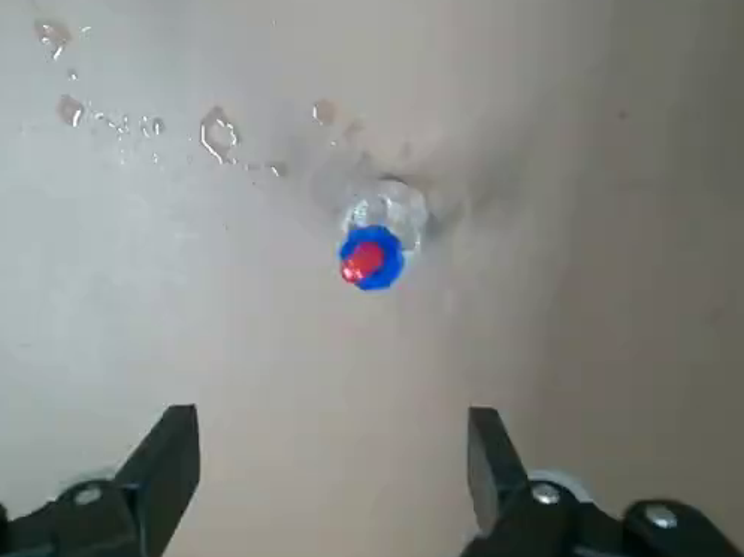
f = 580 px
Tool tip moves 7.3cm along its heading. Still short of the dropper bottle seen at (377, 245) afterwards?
yes

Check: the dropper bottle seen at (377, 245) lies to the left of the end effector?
no

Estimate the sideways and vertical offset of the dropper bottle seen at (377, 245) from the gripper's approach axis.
1.3cm to the right and 2.3cm up

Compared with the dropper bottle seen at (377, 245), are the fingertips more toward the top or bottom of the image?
bottom

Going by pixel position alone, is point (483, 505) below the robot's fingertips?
yes

